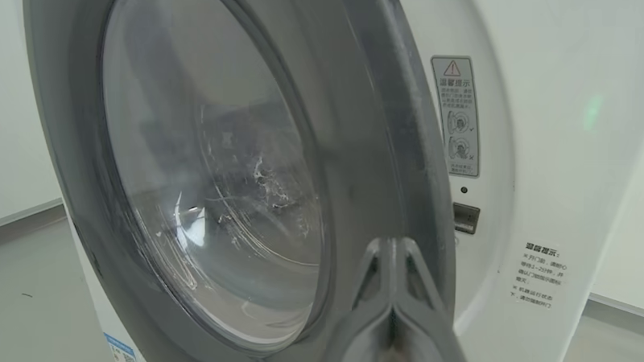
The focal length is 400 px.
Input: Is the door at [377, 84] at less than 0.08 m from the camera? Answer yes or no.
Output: no
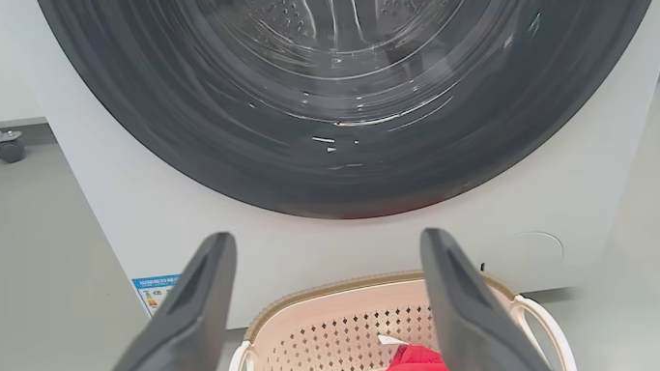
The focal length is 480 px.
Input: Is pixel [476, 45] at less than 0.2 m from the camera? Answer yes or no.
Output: no
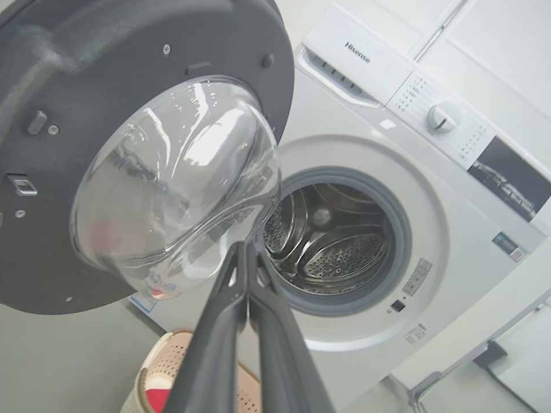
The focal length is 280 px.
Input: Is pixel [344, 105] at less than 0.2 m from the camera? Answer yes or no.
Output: no
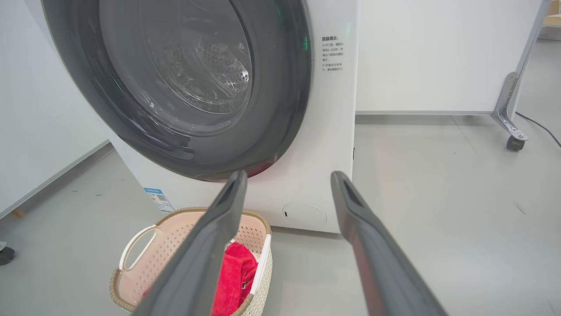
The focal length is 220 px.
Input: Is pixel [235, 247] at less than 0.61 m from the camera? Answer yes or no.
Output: yes
